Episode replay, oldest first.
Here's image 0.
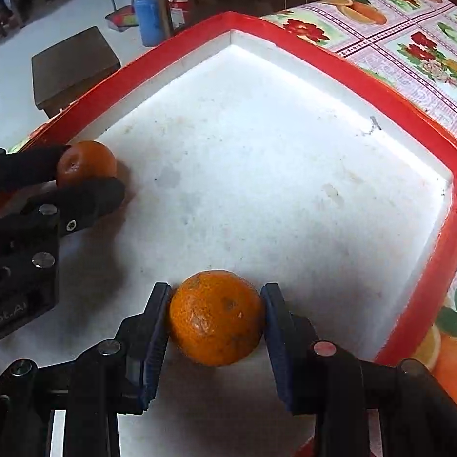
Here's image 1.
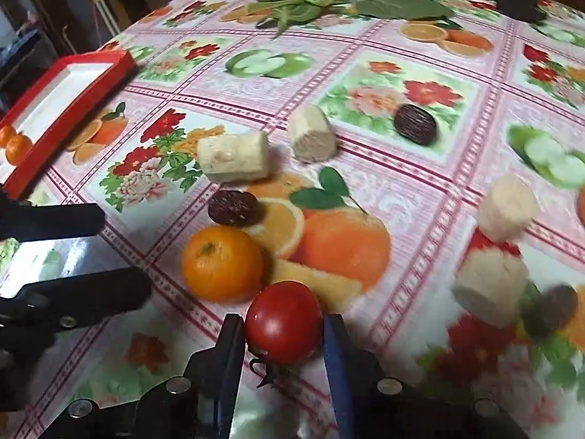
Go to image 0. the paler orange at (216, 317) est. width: 33 millimeters
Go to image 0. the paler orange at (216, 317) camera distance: 94 millimeters
